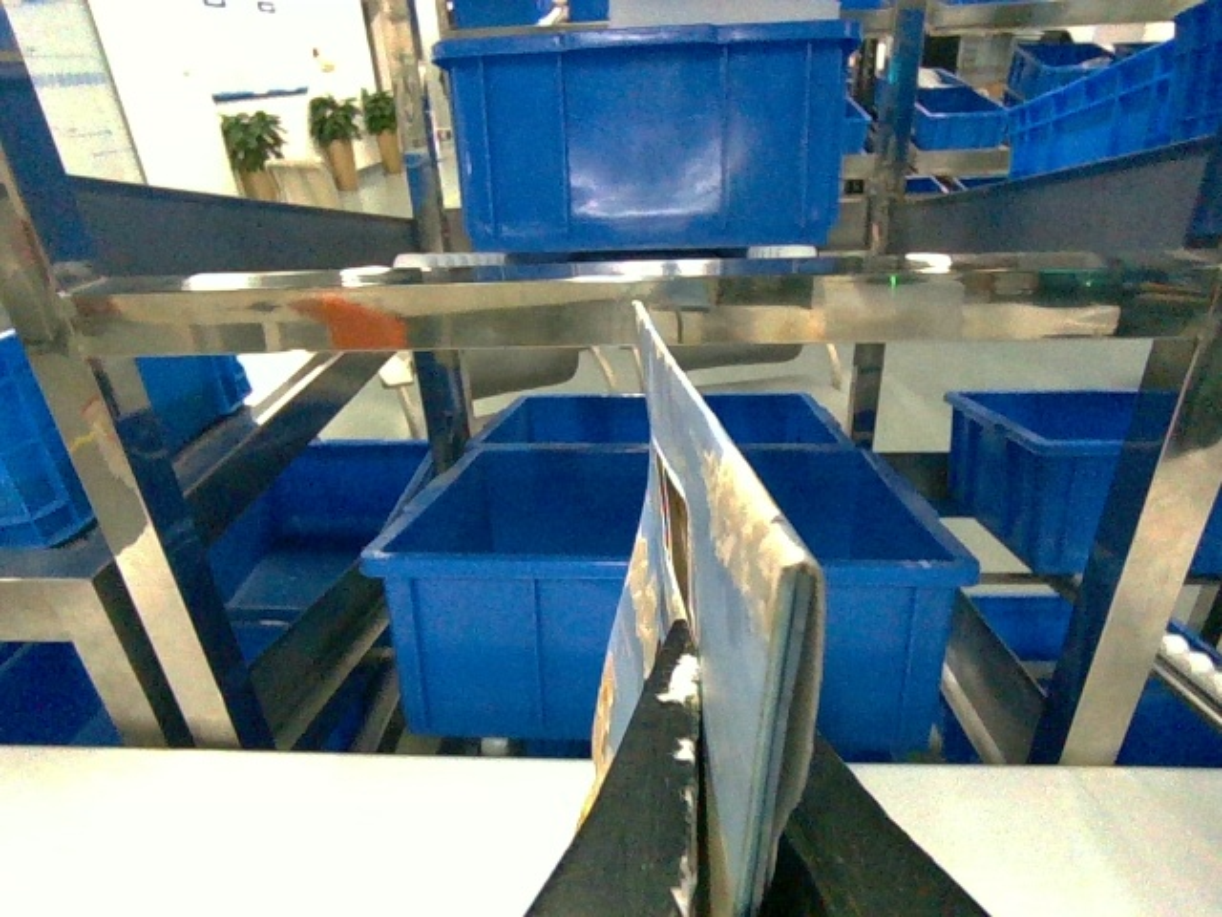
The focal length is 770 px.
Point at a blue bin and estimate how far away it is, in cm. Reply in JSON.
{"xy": [718, 119], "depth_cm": 63.1}
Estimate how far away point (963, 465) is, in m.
1.157
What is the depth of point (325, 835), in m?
0.512
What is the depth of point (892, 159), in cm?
101.1
